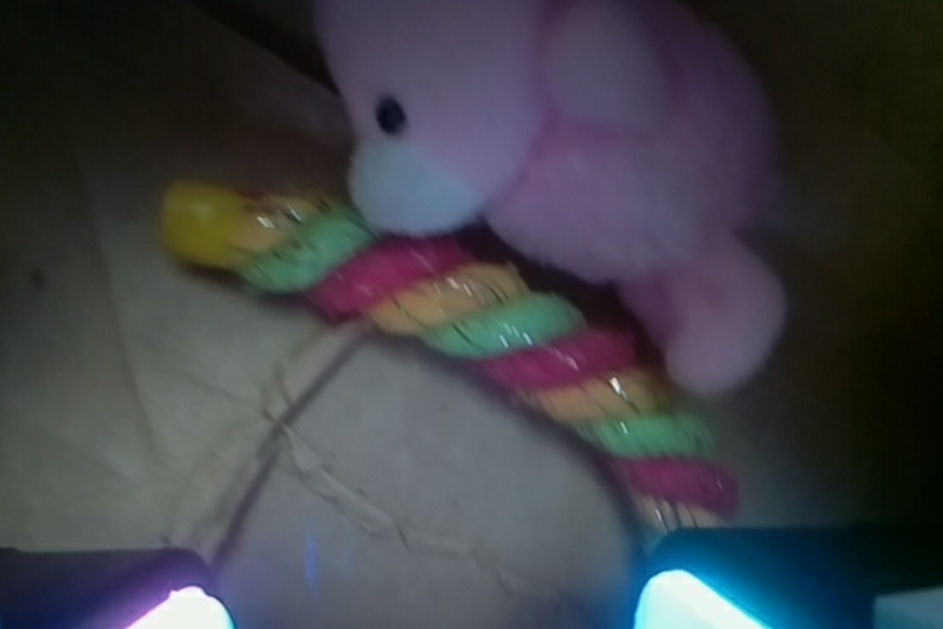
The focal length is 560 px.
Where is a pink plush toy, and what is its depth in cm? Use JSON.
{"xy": [572, 112], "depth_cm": 6.2}
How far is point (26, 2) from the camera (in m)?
0.098
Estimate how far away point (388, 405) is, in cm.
10.1
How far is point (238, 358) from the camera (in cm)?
9.8
